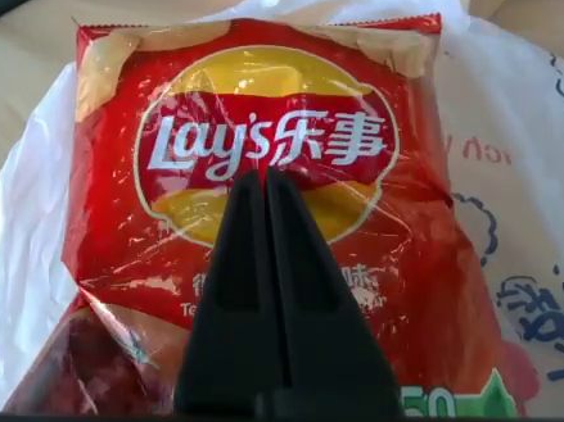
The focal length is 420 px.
**What's the camera depth reading for pixel column 34, row 64?**
In this image, the depth of pixel column 34, row 64 is roughly 49.5 cm.

**How much depth separates pixel column 542, row 358 from pixel column 25, row 12?**
Compared with pixel column 542, row 358, pixel column 25, row 12 is farther from the lens by 42.6 cm.

**How far from the camera would you say pixel column 204, row 109 is?**
The z-distance from the camera to pixel column 204, row 109 is 12.8 cm.

